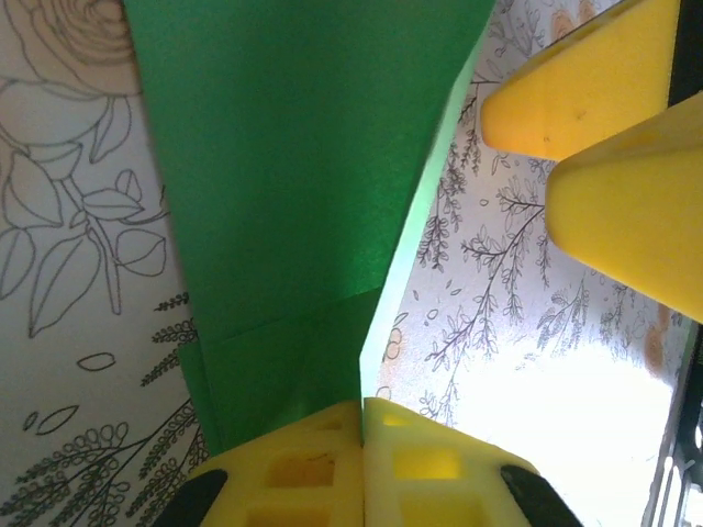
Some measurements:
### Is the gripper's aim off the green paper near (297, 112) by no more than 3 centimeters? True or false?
False

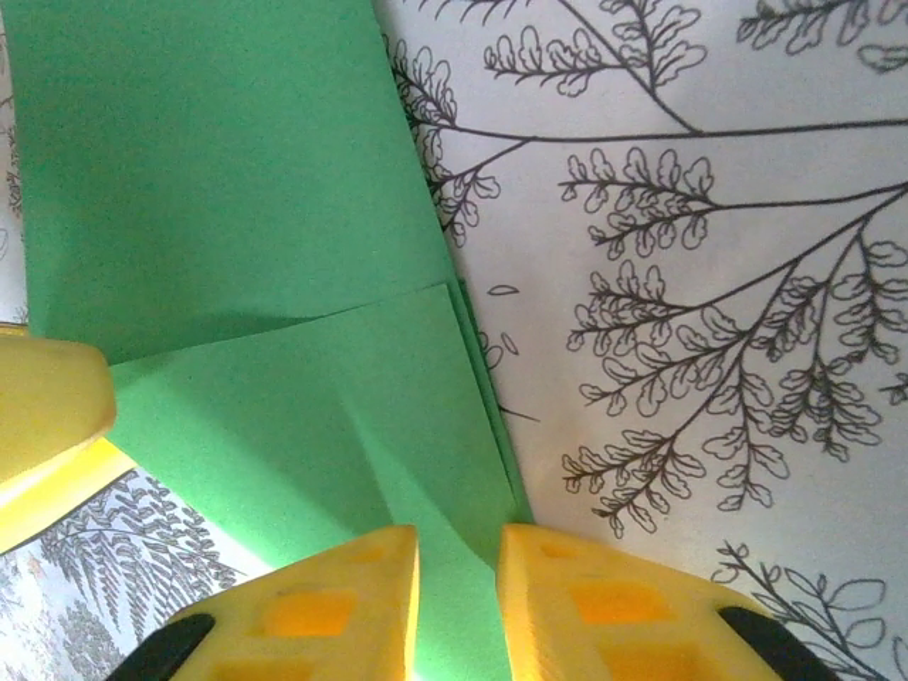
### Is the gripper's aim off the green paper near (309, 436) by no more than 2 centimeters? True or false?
False

